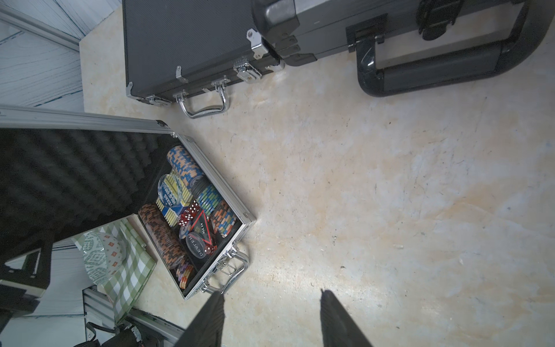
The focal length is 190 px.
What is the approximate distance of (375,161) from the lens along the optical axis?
0.762 ft

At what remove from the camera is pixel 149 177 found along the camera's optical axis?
36.2cm

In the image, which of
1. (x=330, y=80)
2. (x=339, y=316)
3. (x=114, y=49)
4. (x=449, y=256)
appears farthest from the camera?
(x=114, y=49)

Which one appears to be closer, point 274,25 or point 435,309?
point 274,25

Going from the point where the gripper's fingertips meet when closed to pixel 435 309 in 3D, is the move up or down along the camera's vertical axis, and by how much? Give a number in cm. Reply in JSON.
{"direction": "down", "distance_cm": 8.2}

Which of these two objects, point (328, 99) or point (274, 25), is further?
point (328, 99)

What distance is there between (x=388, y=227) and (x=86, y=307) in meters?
0.88

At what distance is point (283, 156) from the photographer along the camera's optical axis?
28.8 centimetres

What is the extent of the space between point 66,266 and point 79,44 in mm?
613

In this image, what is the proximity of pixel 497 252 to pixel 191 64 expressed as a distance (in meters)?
0.41

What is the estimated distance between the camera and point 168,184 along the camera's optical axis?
350 mm

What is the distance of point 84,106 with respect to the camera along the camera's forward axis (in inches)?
22.74

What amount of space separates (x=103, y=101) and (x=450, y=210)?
2.469 ft

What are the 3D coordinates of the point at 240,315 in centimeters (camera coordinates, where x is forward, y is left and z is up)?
(34.0, 5.9, -22.3)

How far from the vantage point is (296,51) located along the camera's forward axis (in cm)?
22.2

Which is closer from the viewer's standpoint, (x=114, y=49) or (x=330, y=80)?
(x=330, y=80)

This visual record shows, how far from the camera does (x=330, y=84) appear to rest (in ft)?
0.82

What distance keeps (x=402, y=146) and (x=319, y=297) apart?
21.2 centimetres

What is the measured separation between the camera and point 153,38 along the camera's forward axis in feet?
1.02

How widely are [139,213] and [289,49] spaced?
38.3 cm

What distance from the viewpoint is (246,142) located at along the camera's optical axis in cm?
31.7

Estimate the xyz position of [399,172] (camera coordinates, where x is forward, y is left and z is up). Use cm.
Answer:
(22.1, -14.2, 0.7)

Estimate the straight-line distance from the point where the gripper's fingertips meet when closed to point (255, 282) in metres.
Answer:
0.25

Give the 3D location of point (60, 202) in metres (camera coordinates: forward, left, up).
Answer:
(0.266, 0.294, -0.030)

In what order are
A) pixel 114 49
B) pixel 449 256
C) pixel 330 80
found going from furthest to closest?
1. pixel 114 49
2. pixel 330 80
3. pixel 449 256

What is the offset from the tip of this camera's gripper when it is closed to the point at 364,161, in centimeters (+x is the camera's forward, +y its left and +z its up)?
(14.2, -11.0, 7.1)

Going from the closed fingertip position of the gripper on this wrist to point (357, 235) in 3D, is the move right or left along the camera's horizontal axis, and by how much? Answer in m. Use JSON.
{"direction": "right", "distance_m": 0.104}
